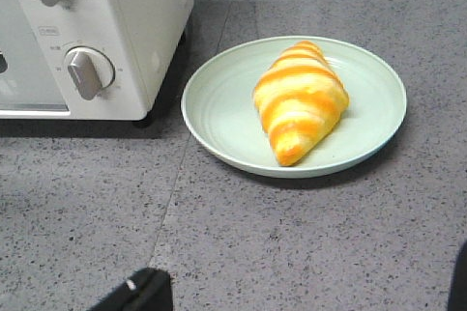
Input: Width across the bread, please. Report lengths in centimetres. Just the number.
Output: 7.5
Input: Let me know the depth of the bread. Report lengths in centimetres. Just the number.
Output: 38.9
Input: The plate is how far from the camera? Report lengths in centimetres. Just the number.
Output: 43.5
